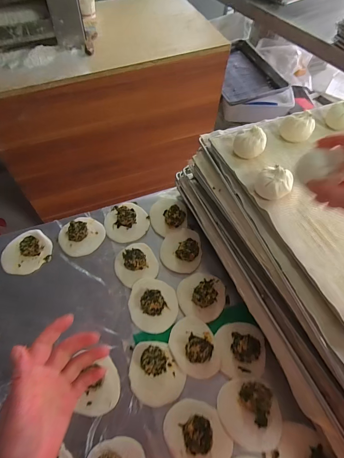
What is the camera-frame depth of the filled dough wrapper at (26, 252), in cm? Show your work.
Edge pixels: (4, 271), (47, 237)
True span across the view ≈ 11.3 cm
Span in pixels = sqrt((47 - 4)^2 + (271 - 237)^2) = 55 px
Focal length ≈ 270 px
Depth = focal length * true span / span in pixels = 270 * 11.3 / 55 = 55.5 cm
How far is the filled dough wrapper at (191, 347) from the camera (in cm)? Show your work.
Edge pixels: (194, 317), (194, 378)
True span across the view ≈ 10.1 cm
Span in pixels = 378 - 317 = 61 px
Depth = focal length * true span / span in pixels = 270 * 10.1 / 61 = 44.7 cm
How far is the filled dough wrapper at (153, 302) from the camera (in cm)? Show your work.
Edge pixels: (153, 278), (153, 334)
True span across the view ≈ 10.0 cm
Span in pixels = 334 - 278 = 56 px
Depth = focal length * true span / span in pixels = 270 * 10.0 / 56 = 48.2 cm
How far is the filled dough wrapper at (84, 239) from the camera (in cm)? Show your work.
Edge pixels: (58, 237), (105, 237)
True span across the view ≈ 10.0 cm
Span in pixels = 105 - 58 = 47 px
Depth = focal length * true span / span in pixels = 270 * 10.0 / 47 = 57.4 cm
